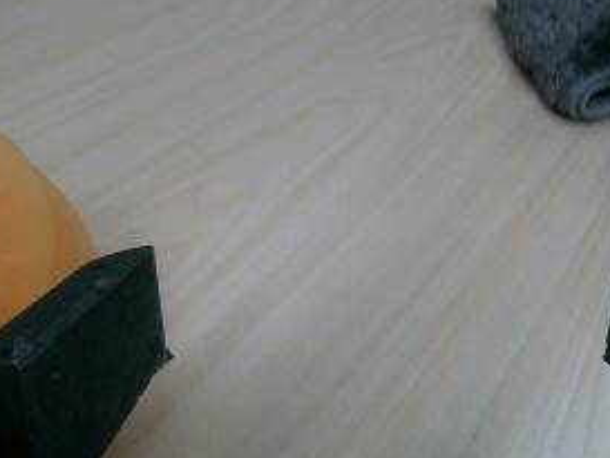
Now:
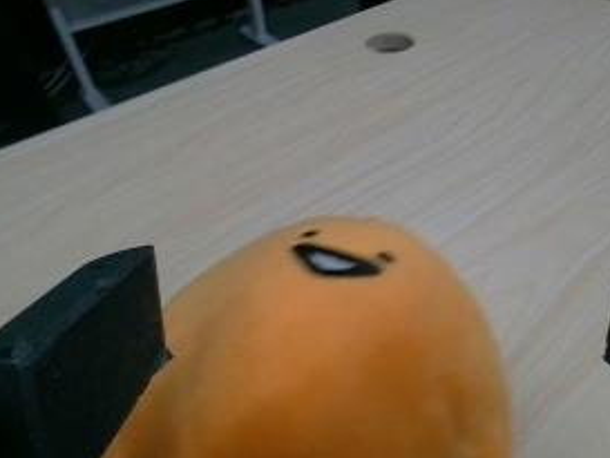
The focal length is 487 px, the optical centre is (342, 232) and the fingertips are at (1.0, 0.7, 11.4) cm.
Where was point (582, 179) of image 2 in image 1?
[336, 76]
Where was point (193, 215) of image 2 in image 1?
out of view
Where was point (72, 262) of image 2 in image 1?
out of view
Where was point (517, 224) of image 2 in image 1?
[252, 127]
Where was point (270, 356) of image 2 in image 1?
out of view
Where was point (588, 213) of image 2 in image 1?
[336, 110]
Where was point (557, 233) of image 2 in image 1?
[296, 133]
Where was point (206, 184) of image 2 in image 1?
out of view
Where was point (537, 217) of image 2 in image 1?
[277, 118]
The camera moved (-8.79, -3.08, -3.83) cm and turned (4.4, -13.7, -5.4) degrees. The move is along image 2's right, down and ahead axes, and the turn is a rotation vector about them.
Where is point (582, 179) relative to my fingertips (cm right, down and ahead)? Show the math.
Match in image 1: (336, 76)
Lens distortion: small
Without the rotation = (336, 76) rotated by (-4.4, 13.7, 5.4) degrees = (466, 118)
Shift in x = 466 - 582 = -116 px
Pixels from centre = 466 - 342 = 124 px
Depth = (focal length · move right - pixels from centre · move ahead) / shift = (487 · (-8.79) - 124 · (-3.83)) / (-116) = (-4280.73 - (-474.92)) / (-116) = -3805.81 / (-116) = 32.8 cm
Right of the camera = (x - centre x) · depth / focal length = (582 - 342) · 32.8 / 487 = 16.2 cm
Down from the camera = (y - centre y) · depth / focal length = (179 - 232) · 32.8 / 487 = -3.6 cm
From the fingertips = (right, down, depth) - fingertips = (16.2, -3.6, 32.8) - (1.0, 0.7, 11.4) = (15.2, -4.3, 21.4) cm
Between the fingers? no
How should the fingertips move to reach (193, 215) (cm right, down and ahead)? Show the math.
Match in image 1: out of view, so can't triangulate
Depth by eye ≈ 32.1 cm
Right of the camera = (x - centre x) · depth / focal length = (193 - 342) · 32.1 / 487 = -9.8 cm
Down from the camera = (y - centre y) · depth / focal length = (215 - 232) · 32.1 / 487 = -1.1 cm
From the fingertips = (right, down, depth) - fingertips = (-9.8, -1.1, 32.1) - (1.0, 0.7, 11.4) = (-10.8, -1.8, 20.7) cm
Between the fingers? no
